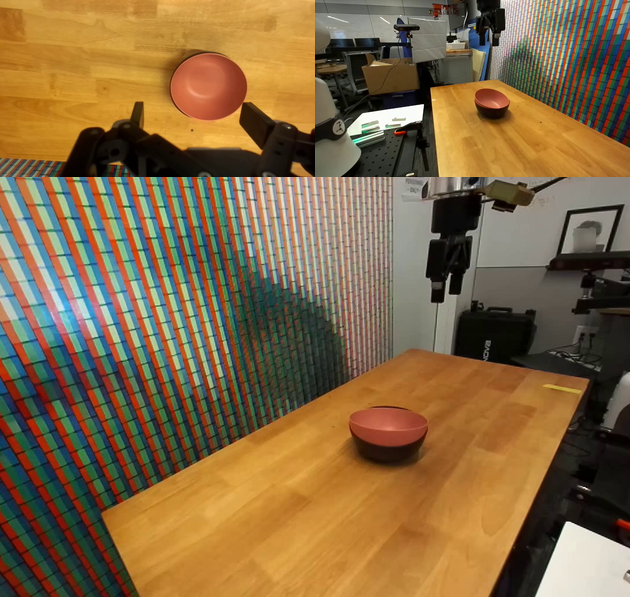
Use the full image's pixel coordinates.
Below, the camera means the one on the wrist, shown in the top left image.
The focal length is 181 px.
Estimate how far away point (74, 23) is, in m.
0.443
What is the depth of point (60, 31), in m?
0.450
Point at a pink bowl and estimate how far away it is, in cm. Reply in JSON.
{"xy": [209, 86], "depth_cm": 50.5}
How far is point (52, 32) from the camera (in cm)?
45.1
